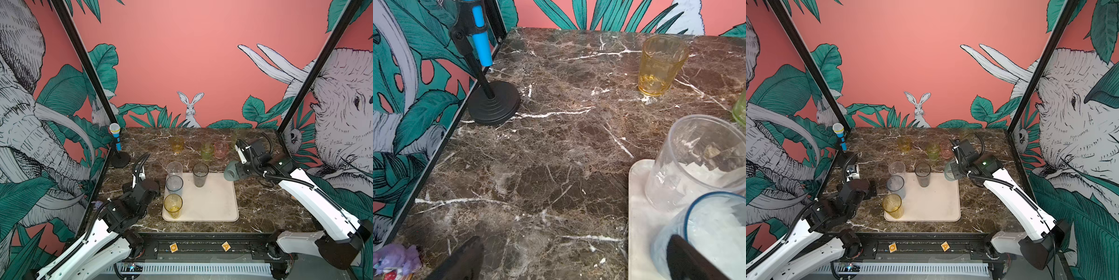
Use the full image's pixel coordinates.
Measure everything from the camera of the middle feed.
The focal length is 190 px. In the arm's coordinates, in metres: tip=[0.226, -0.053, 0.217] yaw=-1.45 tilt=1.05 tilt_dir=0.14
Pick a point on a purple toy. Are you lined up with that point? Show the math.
Purple toy: pixel (386, 262)
Going straight down, the gripper lands at: (575, 263)
Offset right in the image ≈ -0.236 m
Offset up in the image ≈ 0.001 m
Image right, in the arm's axes = (cos(yaw), sin(yaw)) = (cos(-1.45), sin(-1.45)) = (0.121, -0.993)
Image up, in the arm's axes = (-sin(yaw), cos(yaw)) = (0.993, 0.121)
Move = offset right · image right + offset up · image up = -0.236 · (0.121, -0.993) + 0.001 · (0.993, 0.121) = (-0.028, 0.234) m
New position = tip + move = (0.226, -0.053) + (-0.028, 0.234) = (0.198, 0.181) m
Length of the move = √((-0.028)² + 0.234²) = 0.236 m
Lined up (within 0.02 m)? 0.236 ≥ 0.02, so no
